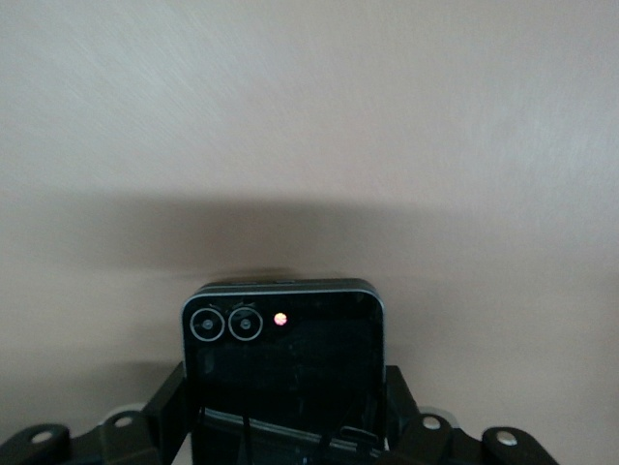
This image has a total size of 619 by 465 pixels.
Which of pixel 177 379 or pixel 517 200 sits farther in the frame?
pixel 517 200

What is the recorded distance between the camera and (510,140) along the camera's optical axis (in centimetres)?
17.0

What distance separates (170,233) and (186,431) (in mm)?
75

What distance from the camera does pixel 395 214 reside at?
16.7 cm

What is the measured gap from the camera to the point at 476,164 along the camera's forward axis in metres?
0.170

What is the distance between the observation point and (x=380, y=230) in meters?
0.167

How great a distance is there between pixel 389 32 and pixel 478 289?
124 millimetres

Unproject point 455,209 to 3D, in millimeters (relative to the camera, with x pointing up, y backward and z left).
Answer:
(12, -173, -66)

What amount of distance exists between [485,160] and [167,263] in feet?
0.478

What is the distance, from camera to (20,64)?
0.126m

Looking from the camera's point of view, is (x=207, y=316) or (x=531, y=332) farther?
(x=531, y=332)

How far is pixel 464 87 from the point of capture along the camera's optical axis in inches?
6.34

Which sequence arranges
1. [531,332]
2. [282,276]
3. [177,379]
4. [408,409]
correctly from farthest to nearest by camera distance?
[531,332] → [282,276] → [177,379] → [408,409]

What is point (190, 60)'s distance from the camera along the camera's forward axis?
13.6 centimetres

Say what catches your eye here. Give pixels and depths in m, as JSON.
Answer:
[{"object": "small black folded phone", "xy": [282, 359], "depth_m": 0.131}]

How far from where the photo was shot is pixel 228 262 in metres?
0.155

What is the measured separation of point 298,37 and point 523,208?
13.0 cm

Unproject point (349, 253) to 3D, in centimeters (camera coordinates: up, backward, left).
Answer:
(-0.7, -16.5, -1.6)
